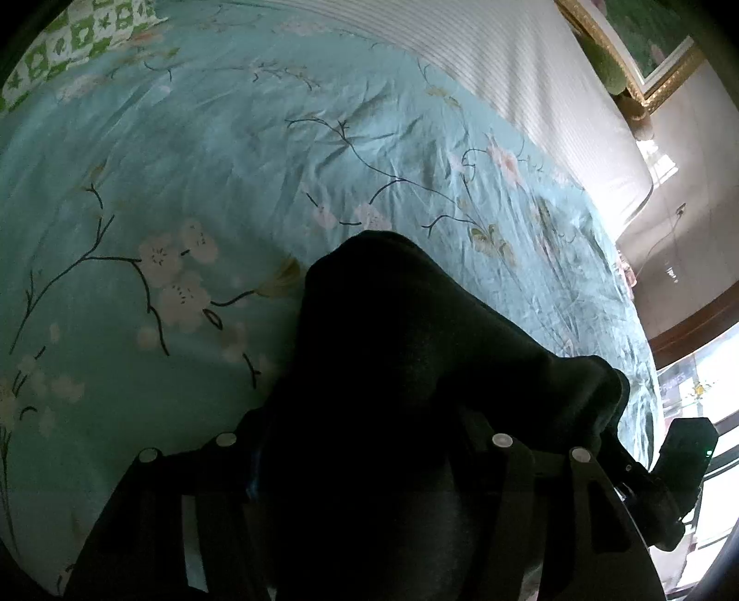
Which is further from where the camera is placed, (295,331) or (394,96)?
(394,96)

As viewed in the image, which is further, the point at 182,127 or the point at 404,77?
the point at 404,77

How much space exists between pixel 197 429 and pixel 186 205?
0.114 metres

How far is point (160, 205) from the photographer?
117 mm

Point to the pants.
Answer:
(407,370)

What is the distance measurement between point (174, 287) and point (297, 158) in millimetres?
125

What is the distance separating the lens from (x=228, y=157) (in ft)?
0.492

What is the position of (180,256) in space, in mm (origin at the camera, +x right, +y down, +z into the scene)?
(-89, -25, 115)

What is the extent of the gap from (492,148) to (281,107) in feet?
1.148

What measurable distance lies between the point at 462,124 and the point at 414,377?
1.379 ft

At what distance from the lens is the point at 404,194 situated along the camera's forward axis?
0.221 m

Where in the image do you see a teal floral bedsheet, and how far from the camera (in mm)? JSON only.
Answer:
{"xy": [184, 184], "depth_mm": 128}

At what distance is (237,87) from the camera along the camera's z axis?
0.183 m

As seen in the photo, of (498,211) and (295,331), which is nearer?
(295,331)

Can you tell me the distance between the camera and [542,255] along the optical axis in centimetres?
32.8

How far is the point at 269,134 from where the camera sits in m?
0.176

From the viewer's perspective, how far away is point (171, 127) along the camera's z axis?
13.6 centimetres

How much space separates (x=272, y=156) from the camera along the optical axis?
0.168 m

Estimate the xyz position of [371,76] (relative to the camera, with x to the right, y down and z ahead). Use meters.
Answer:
(0.007, -0.313, 0.289)
